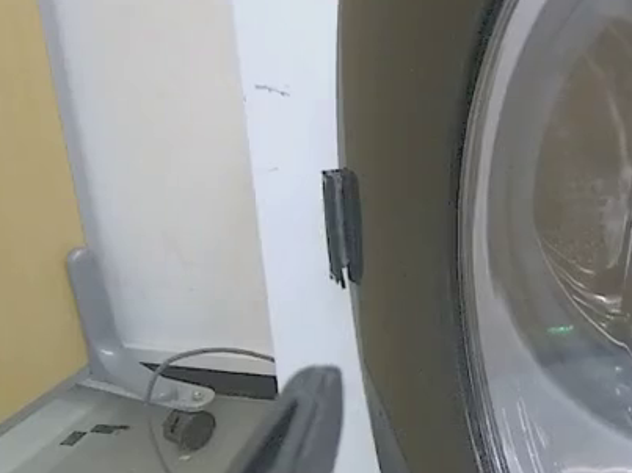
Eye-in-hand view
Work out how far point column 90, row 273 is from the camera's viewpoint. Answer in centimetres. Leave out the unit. 116.7
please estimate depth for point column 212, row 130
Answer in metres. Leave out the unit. 1.083
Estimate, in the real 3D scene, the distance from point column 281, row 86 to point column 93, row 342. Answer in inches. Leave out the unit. 32.8
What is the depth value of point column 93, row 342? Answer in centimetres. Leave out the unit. 118.0
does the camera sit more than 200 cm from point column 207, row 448 No.
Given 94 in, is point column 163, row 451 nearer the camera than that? Yes.
